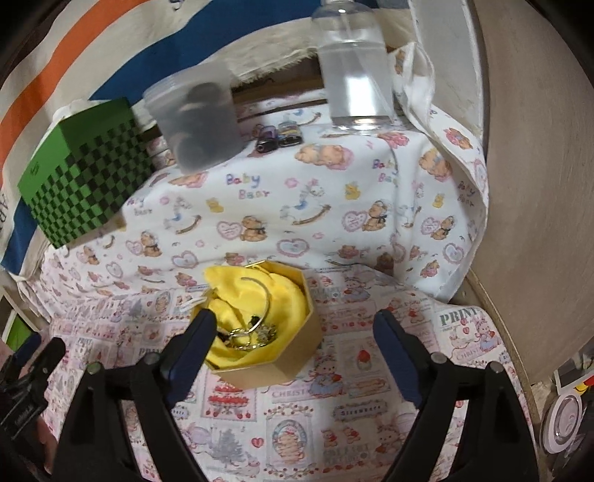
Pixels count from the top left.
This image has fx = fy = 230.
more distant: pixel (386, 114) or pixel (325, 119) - pixel (325, 119)
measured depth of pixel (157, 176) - 24 centimetres
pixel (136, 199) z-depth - 20 centimetres
